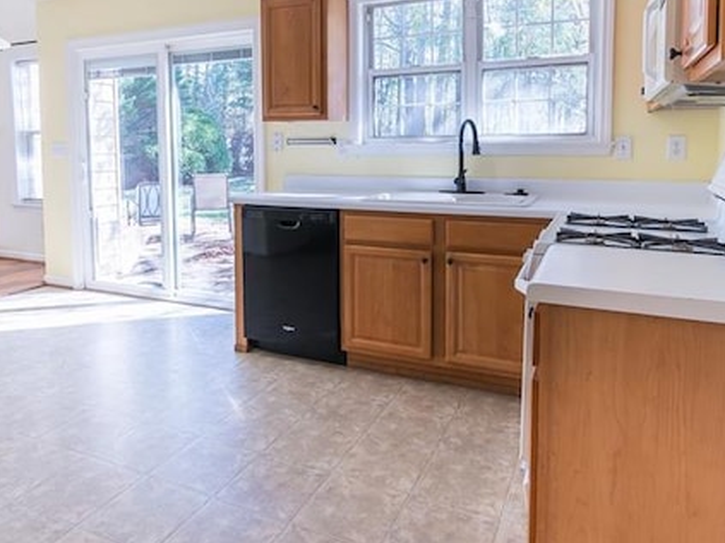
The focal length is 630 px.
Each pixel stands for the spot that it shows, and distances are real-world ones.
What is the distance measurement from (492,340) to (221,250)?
2517 millimetres

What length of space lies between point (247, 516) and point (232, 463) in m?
0.37

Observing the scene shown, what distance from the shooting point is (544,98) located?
3.51 meters

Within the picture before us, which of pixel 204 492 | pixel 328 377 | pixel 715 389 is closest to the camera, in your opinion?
pixel 715 389

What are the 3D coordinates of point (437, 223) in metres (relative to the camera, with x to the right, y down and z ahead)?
(0.37, -0.24, 3.10)

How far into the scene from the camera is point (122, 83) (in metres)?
4.91

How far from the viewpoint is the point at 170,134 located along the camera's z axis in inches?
185

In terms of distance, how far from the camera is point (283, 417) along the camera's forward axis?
2842 millimetres

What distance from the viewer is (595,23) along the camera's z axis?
10.8 ft

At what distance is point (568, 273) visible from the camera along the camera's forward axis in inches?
59.2

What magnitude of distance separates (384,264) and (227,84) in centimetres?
210

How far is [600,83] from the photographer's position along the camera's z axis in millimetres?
3305

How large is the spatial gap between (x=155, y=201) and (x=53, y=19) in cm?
175

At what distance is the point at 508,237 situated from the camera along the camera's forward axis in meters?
2.94

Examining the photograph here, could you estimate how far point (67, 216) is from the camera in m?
5.28

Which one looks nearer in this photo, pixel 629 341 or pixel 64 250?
pixel 629 341

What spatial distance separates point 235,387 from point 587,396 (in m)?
2.16

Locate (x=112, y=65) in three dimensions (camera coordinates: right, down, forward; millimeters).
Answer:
(-1973, -1620, 4895)

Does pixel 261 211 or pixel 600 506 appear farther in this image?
pixel 261 211

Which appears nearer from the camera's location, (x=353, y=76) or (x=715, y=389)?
(x=715, y=389)

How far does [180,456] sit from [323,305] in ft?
4.04

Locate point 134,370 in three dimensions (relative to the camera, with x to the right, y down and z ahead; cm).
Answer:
(-124, 54, 343)

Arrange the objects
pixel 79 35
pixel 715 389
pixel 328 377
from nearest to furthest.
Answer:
pixel 715 389 → pixel 328 377 → pixel 79 35
